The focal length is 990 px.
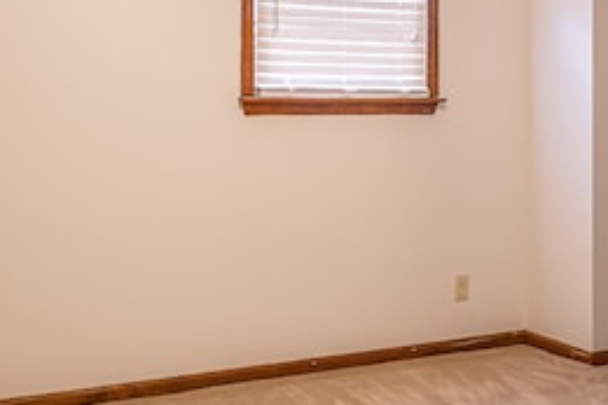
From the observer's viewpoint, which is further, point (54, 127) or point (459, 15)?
point (459, 15)

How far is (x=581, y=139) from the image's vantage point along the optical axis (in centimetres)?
428

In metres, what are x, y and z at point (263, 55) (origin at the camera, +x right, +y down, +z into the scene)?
(-0.16, -0.59, 3.95)

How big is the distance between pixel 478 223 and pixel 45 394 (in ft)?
6.54

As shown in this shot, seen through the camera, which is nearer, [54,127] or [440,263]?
[54,127]

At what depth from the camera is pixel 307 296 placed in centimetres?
414

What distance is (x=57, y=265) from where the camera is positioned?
3.66 meters

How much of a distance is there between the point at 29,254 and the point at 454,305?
1.89 metres

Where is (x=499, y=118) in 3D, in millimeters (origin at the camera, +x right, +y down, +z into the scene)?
(898, -387, 4517)

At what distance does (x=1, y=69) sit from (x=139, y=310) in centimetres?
103

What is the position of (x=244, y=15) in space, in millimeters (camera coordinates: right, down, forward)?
(-235, -739, 3881)

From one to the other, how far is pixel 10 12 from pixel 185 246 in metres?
1.09

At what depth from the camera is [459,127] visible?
14.5 ft

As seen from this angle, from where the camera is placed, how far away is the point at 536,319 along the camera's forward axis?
4.63 m

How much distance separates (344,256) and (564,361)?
1.07 m

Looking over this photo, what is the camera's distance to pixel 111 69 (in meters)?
3.68

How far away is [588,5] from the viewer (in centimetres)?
418

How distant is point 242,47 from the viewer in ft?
12.8

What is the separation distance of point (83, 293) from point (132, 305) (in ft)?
0.64

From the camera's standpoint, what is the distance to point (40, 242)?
11.9 ft
